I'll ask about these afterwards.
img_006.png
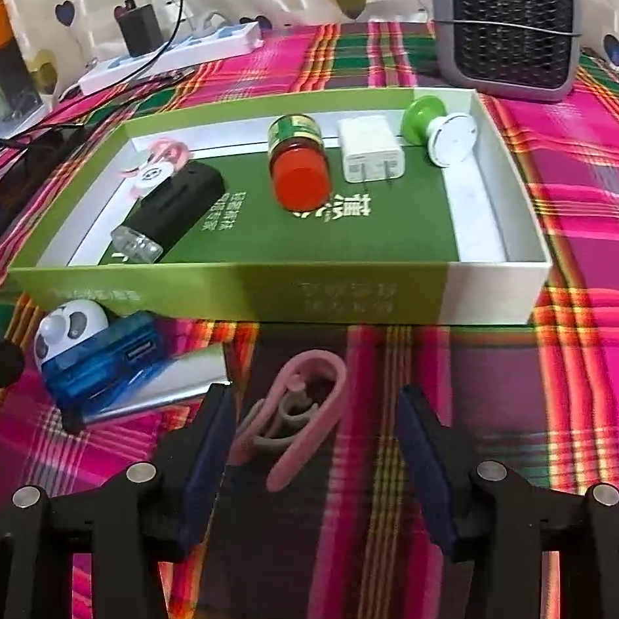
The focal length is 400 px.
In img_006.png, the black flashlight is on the left.
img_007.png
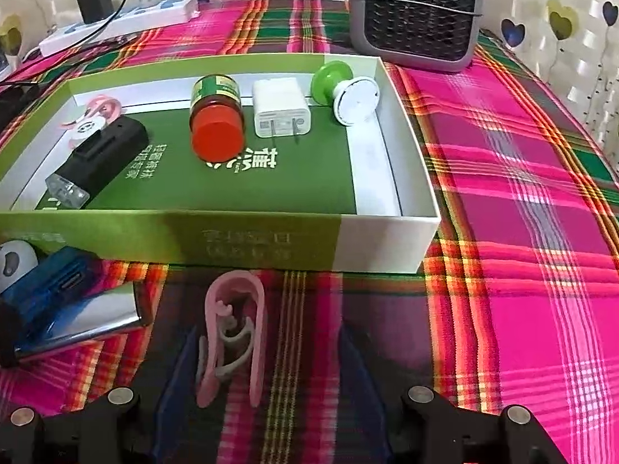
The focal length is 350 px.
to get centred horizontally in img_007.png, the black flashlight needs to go right.
